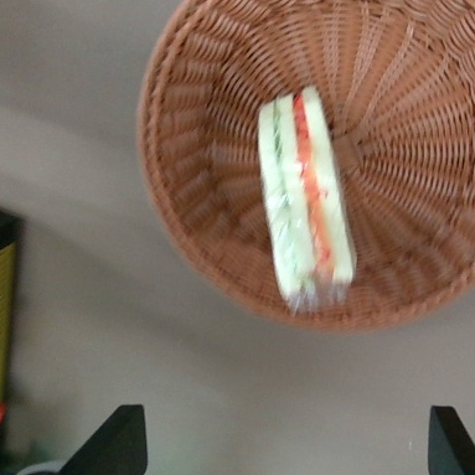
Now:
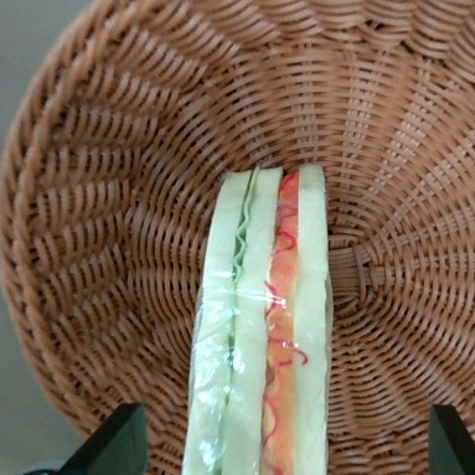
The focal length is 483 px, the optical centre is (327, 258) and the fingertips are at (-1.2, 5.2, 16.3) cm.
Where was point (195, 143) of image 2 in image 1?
[237, 93]
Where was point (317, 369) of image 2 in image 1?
[333, 196]
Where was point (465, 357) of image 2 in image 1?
[440, 190]
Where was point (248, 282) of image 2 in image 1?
[287, 160]
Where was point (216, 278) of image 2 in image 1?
[268, 163]
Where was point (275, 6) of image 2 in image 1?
out of view
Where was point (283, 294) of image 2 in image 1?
[307, 161]
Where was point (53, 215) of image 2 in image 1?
[169, 155]
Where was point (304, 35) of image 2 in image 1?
[285, 7]
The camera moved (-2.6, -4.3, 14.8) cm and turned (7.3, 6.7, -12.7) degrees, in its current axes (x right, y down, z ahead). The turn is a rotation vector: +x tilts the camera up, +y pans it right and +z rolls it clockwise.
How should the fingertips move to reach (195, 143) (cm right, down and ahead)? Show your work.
Match in image 1: (237, 93)
Lens distortion: small, but there's too little parallax to triangulate reliably
Estimated depth ~ 24.1 cm
Right of the camera = (x - centre x) * depth / focal length = (195 - 327) * 24.1 / 483 = -6.6 cm
Down from the camera = (y - centre y) * depth / focal length = (143 - 258) * 24.1 / 483 = -5.7 cm
Offset = (right, down, depth) - fingertips = (-6.6, -5.7, 24.1) - (-1.2, 5.2, 16.3) = (-5.4, -10.9, 7.8) cm
Would closing now pinch that exact spot? no
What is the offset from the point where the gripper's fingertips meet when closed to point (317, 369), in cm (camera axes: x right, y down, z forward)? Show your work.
Match in image 1: (333, 196)
Lens distortion: small
With the camera's turn undone = (333, 196) rotated by (-7.3, -6.7, 12.7) degrees = (284, 254)
Disparity in y = 254 - 369 = -115 px
Pixels from centre = 254 - 258 = -4 px
Depth = (focal length * move down - pixels from centre * move ahead) / disparity = (483 * (-4.3) - (-4) * 14.8) / (-115) = (-2076.9 - (-59.2)) / (-115) = -2017.7 / (-115) = 17.5 cm
Right of the camera = (x - centre x) * depth / focal length = (317 - 327) * 17.5 / 483 = -0.4 cm
Down from the camera = (y - centre y) * depth / focal length = (369 - 258) * 17.5 / 483 = 4.0 cm
Offset = (right, down, depth) - fingertips = (-0.4, 4.0, 17.5) - (-1.2, 5.2, 16.3) = (0.8, -1.2, 1.2) cm
Would closing now pinch that exact spot? maybe
